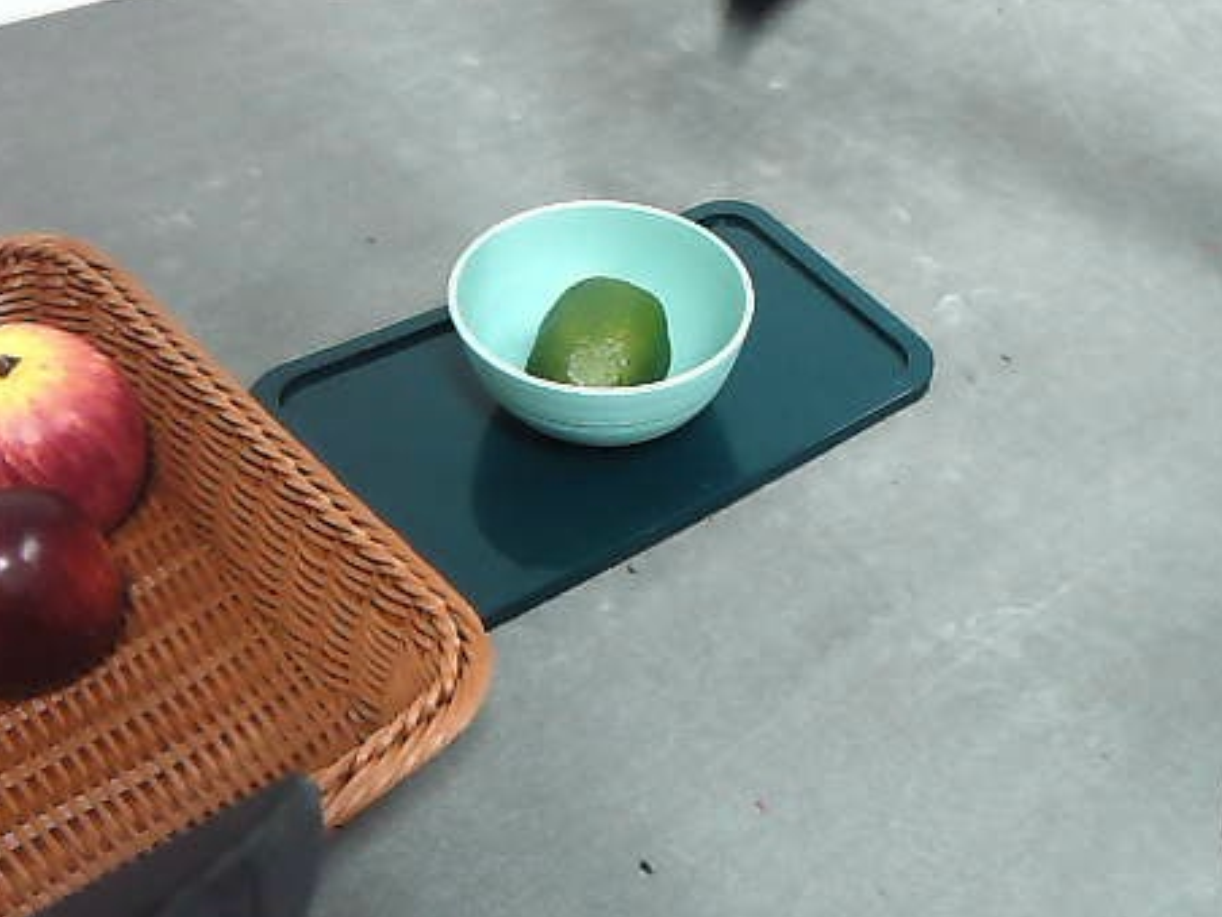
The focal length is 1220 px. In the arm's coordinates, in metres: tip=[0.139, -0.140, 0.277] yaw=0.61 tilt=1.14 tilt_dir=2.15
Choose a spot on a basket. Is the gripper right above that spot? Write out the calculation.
Basket: at (250, 642)
Spot straight below the gripper: below the image
Error right in the image ≈ -0.170 m
Error up in the image ≈ 0.204 m
Image right, in the arm's axes = (cos(yaw), sin(yaw)) = (cos(0.61), sin(0.61)) = (0.820, 0.573)
Image up, in the arm's axes = (-sin(yaw), cos(yaw)) = (-0.573, 0.820)
Move = error right * image right + error up * image up = -0.170 * (0.820, 0.573) + 0.204 * (-0.573, 0.820) = (-0.256, 0.070) m
Goal = tip + move = (0.139, -0.140) + (-0.256, 0.070) = (-0.117, -0.070) m
Distance to move = sqrt((-0.256)^2 + 0.070^2) = 0.265 m
Lined up (within 0.02 m)? 0.265 >= 0.02, so no
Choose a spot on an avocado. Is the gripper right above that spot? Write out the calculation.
Avocado: at (601, 331)
Spot straight below the gripper: below the image
Error right in the image ≈ -0.060 m
Error up in the image ≈ 0.341 m
Image right, in the arm's axes = (cos(yaw), sin(yaw)) = (cos(0.61), sin(0.61)) = (0.820, 0.573)
Image up, in the arm's axes = (-sin(yaw), cos(yaw)) = (-0.573, 0.820)
Move = error right * image right + error up * image up = -0.060 * (0.820, 0.573) + 0.341 * (-0.573, 0.820) = (-0.245, 0.245) m
Goal = tip + move = (0.139, -0.140) + (-0.245, 0.245) = (-0.106, 0.105) m
Distance to move = sqrt((-0.245)^2 + 0.245^2) = 0.346 m
Lined up (within 0.02 m)? 0.346 >= 0.02, so no
